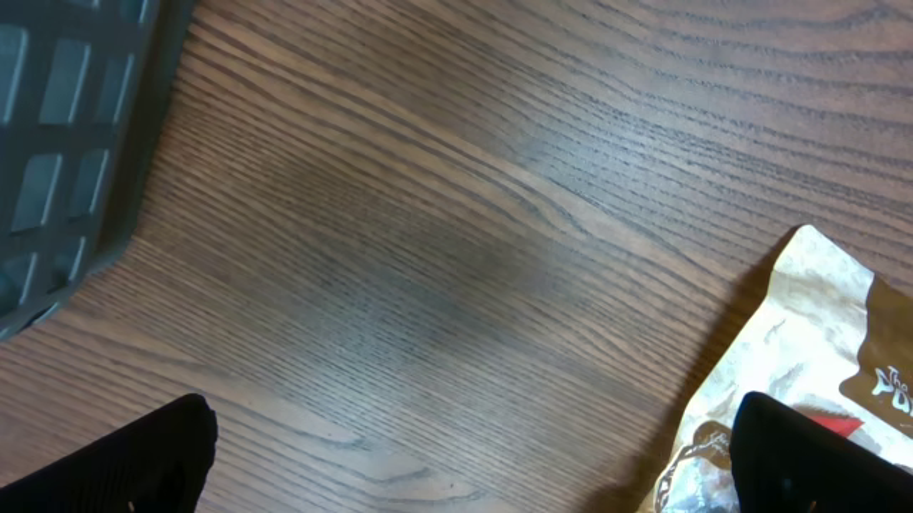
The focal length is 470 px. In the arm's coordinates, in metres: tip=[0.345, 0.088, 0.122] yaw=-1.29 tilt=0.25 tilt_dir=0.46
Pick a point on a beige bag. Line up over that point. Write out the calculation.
Beige bag: at (819, 354)
Spot straight below the gripper: (469, 274)
Error right in the picture ≈ 0.147 m
Error up in the picture ≈ -0.026 m
Picture right, in the arm's axes = (cos(yaw), sin(yaw)) = (cos(-1.29), sin(-1.29)) = (0.277, -0.961)
Picture up, in the arm's axes = (-sin(yaw), cos(yaw)) = (0.961, 0.277)
Move = error right × picture right + error up × picture up = 0.147 × (0.277, -0.961) + (-0.026) × (0.961, 0.277) = (0.016, -0.148) m
Goal = tip + move = (0.345, 0.088) + (0.016, -0.148) = (0.361, -0.060) m
Length of the move = √(0.016² + (-0.148)²) = 0.149 m
Already lined up (within 0.02 m)? 0.149 ≥ 0.02, so no
